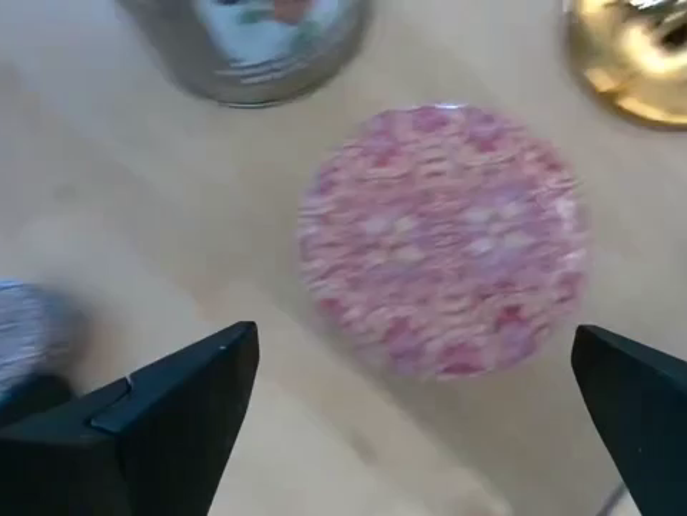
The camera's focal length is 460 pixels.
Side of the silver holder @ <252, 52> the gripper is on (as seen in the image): right
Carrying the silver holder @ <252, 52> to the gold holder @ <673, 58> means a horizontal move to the right in the frame.
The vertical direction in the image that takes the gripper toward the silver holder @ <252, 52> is up.
